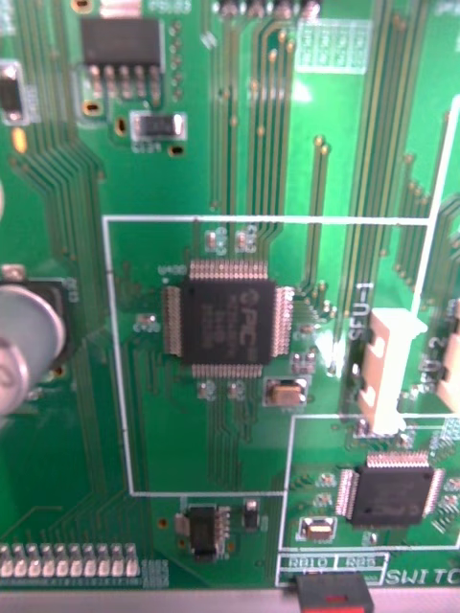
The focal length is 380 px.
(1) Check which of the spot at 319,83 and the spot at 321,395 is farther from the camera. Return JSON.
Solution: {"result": "spot at 321,395"}
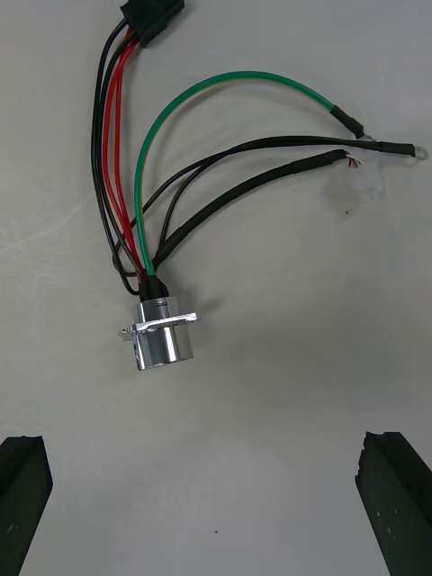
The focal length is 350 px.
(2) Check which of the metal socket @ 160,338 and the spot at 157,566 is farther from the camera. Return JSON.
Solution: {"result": "spot at 157,566"}
